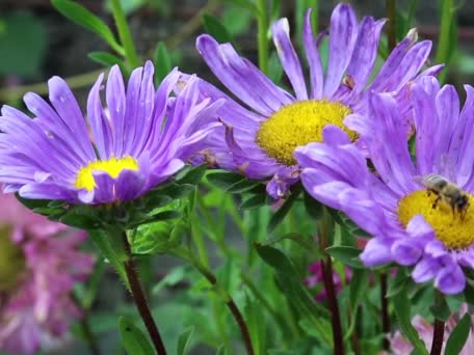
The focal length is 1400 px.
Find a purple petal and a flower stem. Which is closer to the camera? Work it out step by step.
Purple petal: at (289, 57), depth ≈ 35.5 cm
Flower stem: at (385, 309), depth ≈ 39.8 cm
Depths: 35.5 < 39.8
Closer to the camera: purple petal
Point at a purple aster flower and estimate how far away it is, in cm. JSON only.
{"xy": [470, 173], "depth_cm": 33.1}
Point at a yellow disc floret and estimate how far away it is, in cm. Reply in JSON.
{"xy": [299, 127], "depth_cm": 33.3}
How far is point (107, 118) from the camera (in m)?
0.342
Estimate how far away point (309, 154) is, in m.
0.292
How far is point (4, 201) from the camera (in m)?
0.506
